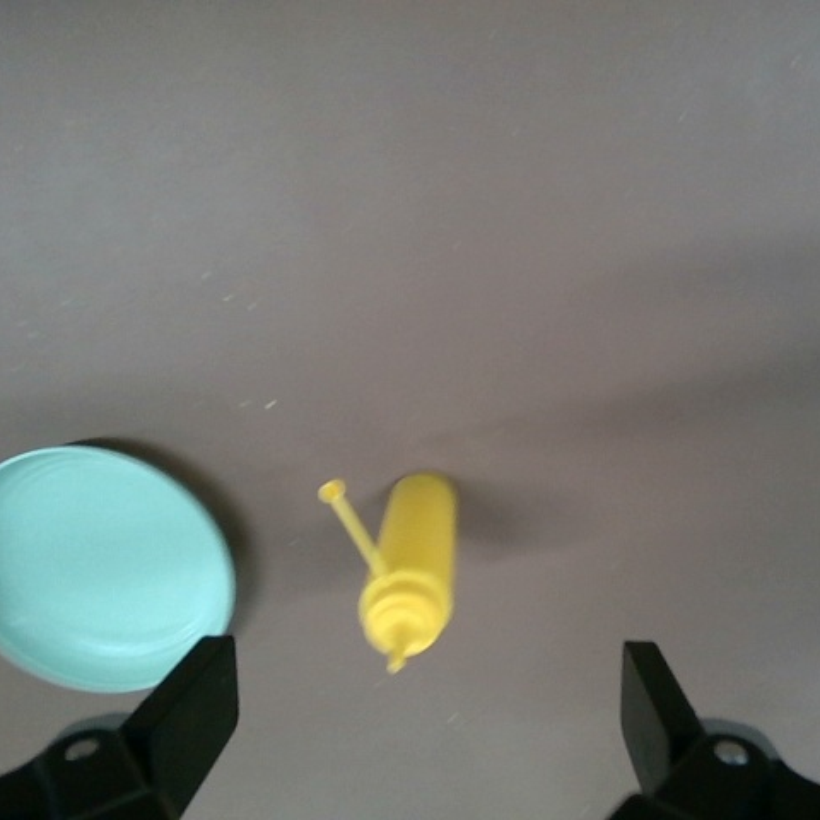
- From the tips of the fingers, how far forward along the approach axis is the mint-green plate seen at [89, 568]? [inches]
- Approximately 12.7 inches
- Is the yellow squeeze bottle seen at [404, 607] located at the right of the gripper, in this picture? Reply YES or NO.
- NO
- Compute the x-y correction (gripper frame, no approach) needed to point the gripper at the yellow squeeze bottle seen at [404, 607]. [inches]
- 1.0 inches to the left, 2.4 inches down
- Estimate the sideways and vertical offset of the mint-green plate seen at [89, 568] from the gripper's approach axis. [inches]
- 11.0 inches to the left, 3.7 inches down
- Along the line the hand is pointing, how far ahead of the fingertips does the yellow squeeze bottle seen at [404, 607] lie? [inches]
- Approximately 6.7 inches
